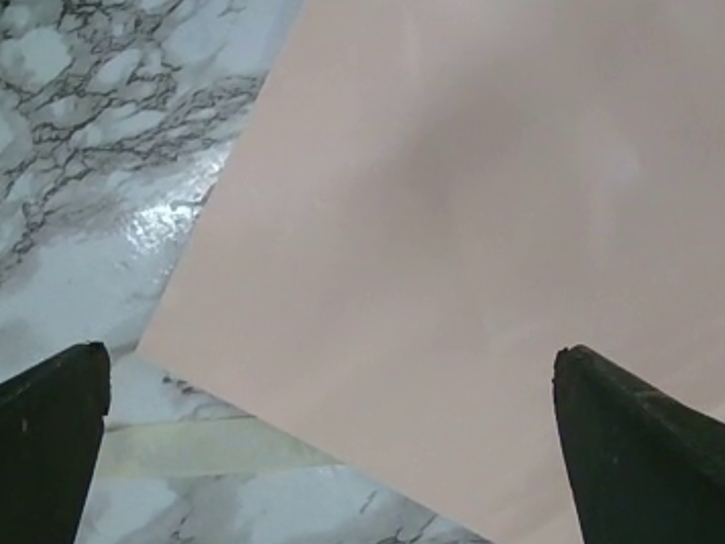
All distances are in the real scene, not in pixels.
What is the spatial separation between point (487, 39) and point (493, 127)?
0.113ft

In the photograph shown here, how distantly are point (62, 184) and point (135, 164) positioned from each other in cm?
3.3

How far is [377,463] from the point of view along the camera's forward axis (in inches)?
13.91

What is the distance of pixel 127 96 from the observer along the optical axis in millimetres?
326

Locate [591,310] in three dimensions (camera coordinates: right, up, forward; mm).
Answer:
(96, -16, 334)

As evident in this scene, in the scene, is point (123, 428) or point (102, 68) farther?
point (123, 428)

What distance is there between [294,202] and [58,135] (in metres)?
0.103

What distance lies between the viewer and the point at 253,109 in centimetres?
32.4

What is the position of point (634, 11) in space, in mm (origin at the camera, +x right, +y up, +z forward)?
(106, 101, 308)

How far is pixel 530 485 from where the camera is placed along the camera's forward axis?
0.353 meters

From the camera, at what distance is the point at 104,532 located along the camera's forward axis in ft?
1.205

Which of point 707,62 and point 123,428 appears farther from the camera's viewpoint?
point 123,428

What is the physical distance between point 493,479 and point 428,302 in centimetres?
8.6

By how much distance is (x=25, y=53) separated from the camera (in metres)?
0.324

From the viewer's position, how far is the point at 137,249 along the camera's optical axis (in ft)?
1.112

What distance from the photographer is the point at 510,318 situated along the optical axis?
33.6 centimetres

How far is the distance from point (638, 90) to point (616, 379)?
22.2cm

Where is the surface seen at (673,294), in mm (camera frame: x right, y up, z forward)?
(129, -9, 330)

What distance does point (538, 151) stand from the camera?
321 mm

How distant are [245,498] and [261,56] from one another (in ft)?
0.635

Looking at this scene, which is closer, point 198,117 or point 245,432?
point 198,117
